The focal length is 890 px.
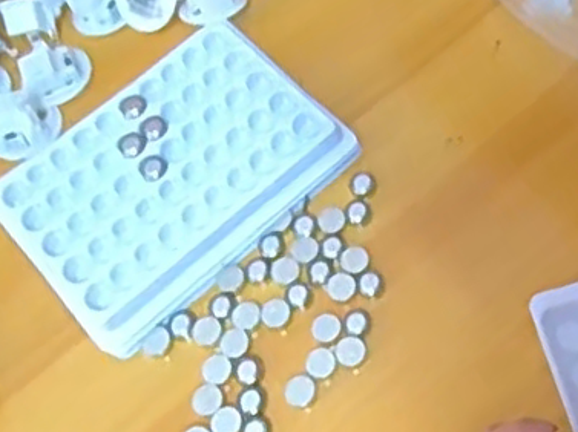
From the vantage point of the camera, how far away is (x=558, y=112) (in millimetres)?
362

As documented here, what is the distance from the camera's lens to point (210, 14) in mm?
404

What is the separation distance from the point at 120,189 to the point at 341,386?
11.9 cm

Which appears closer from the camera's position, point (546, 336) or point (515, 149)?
point (546, 336)

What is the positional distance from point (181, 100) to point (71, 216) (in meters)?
0.065

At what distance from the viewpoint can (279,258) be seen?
14.15 inches

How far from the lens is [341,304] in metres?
0.351

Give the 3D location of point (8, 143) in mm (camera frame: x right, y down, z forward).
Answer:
(-120, -32, 397)

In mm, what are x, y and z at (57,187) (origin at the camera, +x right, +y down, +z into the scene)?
(-93, -12, 373)

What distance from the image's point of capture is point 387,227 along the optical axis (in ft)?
1.194

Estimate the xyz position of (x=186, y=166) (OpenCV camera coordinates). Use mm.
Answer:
(-41, -21, 368)

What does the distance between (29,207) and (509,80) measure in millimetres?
205

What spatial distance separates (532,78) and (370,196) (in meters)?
0.087

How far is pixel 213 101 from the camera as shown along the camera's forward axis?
37.7 centimetres

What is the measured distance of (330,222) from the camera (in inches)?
14.22

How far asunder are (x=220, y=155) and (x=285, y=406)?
103mm

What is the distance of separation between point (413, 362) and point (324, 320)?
0.038 m

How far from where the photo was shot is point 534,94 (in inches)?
14.48

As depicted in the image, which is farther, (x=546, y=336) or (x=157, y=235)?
(x=157, y=235)

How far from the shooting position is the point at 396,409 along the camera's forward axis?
337mm
